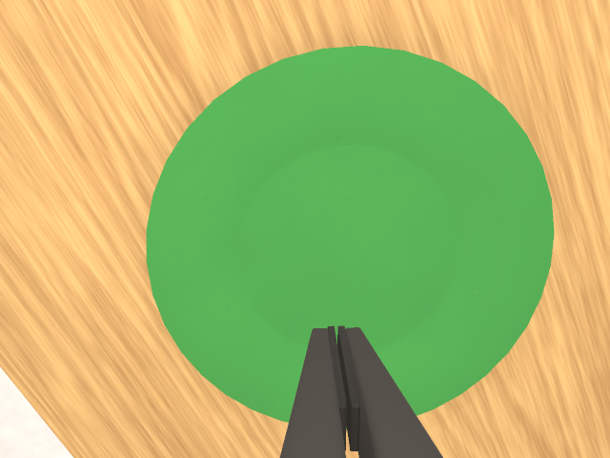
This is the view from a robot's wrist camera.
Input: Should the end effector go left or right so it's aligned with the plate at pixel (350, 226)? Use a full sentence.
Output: Relative to the end effector, the plate falls on the right.
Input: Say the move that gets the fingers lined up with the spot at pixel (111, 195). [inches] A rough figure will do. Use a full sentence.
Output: Before approaching the spot at pixel (111, 195), the arm must first move 4 inches to the left and 1 inch up.
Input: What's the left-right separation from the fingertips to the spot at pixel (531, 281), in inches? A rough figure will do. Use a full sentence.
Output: In the left-right direction, the spot at pixel (531, 281) is displaced from the claw by 4 inches to the right.
